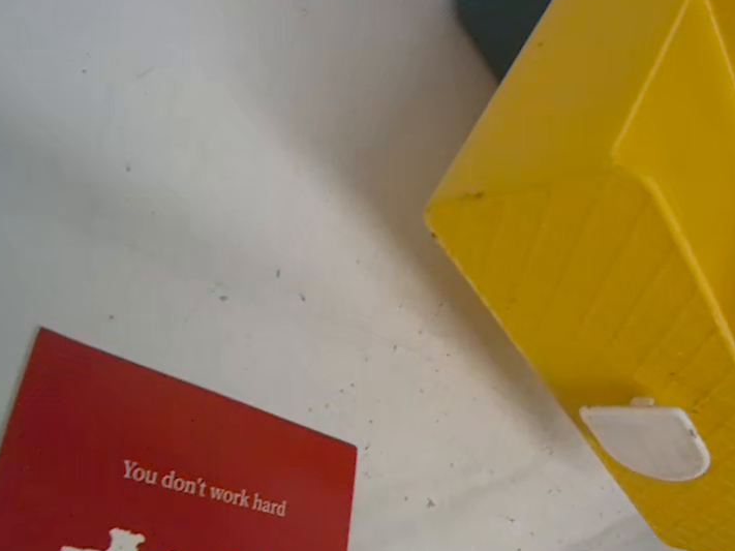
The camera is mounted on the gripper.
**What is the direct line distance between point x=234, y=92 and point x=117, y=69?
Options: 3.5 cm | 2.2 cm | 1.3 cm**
3.5 cm

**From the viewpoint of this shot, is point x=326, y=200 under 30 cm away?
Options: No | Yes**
Yes

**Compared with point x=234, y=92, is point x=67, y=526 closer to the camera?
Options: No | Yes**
Yes

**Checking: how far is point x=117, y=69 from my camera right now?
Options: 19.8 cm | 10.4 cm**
19.8 cm

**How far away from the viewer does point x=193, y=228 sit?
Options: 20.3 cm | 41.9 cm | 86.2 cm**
20.3 cm

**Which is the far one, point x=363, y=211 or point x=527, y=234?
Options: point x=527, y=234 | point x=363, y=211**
point x=363, y=211

